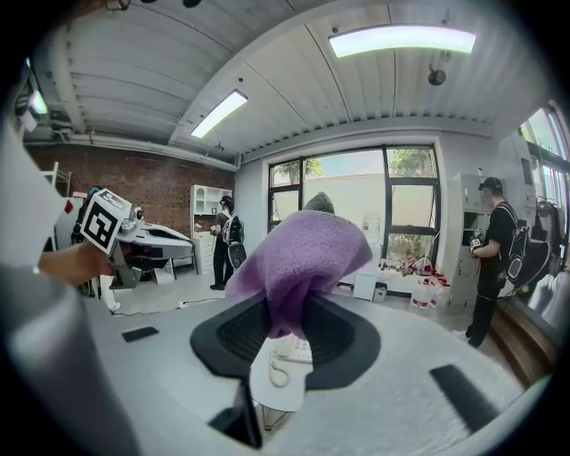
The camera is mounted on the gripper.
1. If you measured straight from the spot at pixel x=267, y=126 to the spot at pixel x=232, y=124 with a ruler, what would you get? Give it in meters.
0.679
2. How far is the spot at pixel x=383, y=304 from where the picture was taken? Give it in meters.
1.549
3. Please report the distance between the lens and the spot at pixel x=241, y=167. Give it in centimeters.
368.2
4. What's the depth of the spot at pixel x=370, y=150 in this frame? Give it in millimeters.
2145
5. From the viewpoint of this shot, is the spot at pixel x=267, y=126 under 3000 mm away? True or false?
True.
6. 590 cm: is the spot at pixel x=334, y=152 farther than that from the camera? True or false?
False.
